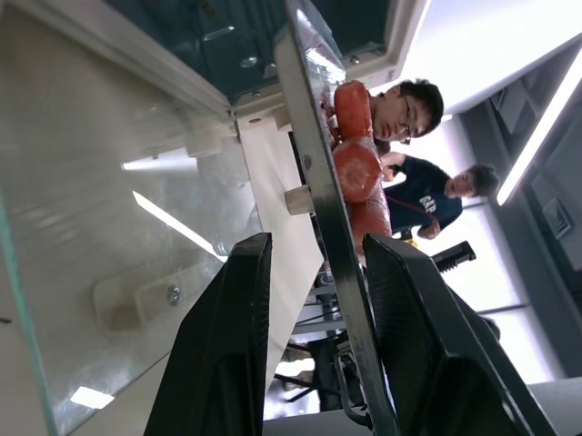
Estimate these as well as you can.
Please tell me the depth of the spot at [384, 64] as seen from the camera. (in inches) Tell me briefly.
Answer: The spot at [384, 64] is at a depth of 12.9 in.
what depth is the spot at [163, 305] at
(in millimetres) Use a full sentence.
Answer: The distance between the lens and the spot at [163, 305] is 203 mm.
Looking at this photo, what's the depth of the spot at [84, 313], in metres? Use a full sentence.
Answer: The distance between the lens and the spot at [84, 313] is 0.151 m.
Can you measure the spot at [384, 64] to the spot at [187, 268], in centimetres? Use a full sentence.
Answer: The segment joining the spot at [384, 64] and the spot at [187, 268] has a length of 25.0 cm.
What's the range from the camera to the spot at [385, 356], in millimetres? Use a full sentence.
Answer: Along the camera's viewing axis, the spot at [385, 356] is 75 mm out.
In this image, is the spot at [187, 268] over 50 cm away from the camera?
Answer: nope
